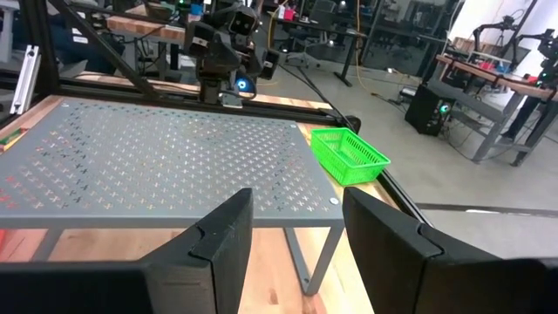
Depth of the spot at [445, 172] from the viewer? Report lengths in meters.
Close to 2.628 m.
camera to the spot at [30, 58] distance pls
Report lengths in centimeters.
Looks like 58.5 cm.
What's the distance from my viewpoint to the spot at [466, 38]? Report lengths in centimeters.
That's 366.9 cm.
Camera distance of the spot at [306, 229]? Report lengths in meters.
It's about 0.444 m away.
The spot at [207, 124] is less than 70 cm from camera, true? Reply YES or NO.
YES.
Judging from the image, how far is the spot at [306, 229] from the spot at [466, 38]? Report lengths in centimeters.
Close to 434.5 cm.
